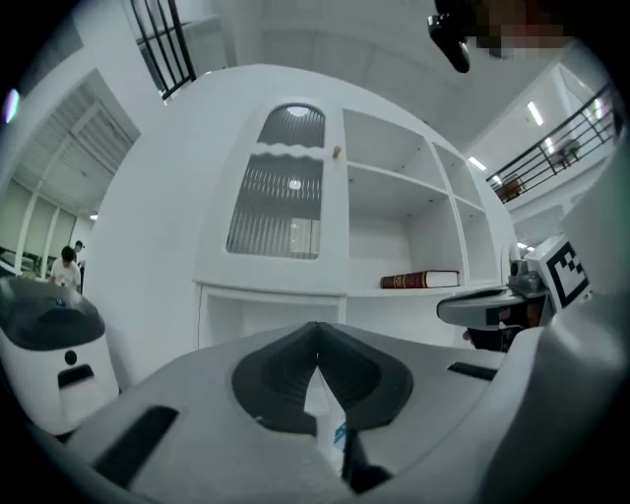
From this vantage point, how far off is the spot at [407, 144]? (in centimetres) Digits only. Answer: 51.2
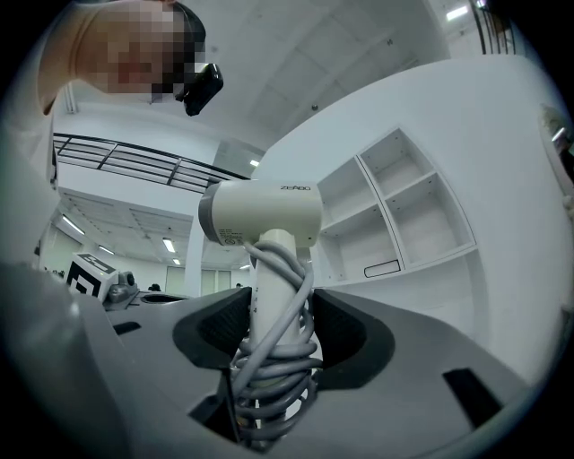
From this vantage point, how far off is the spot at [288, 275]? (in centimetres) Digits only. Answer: 8.5
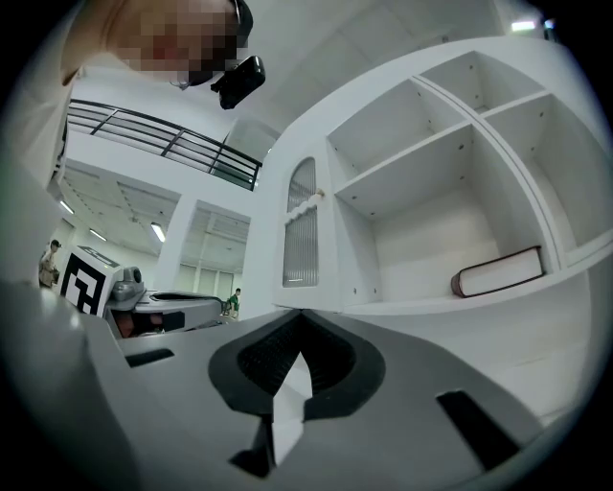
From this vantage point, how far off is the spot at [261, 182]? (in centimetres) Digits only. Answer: 211.4
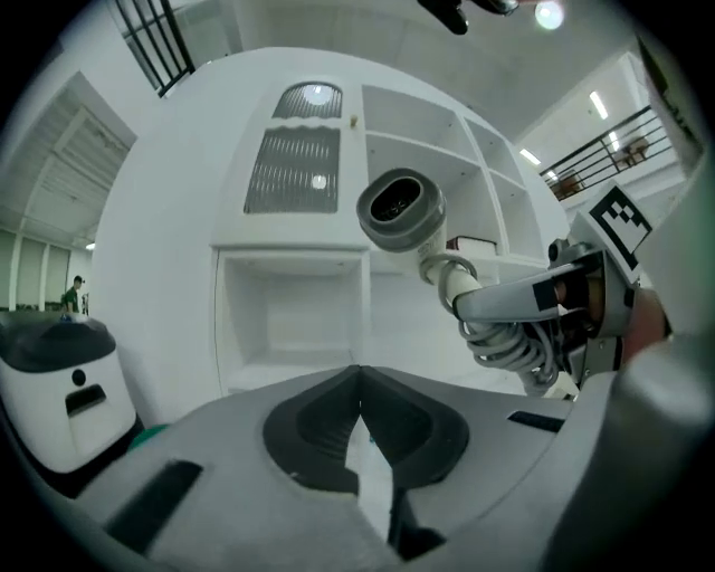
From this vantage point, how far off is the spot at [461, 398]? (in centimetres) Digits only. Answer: 6.0
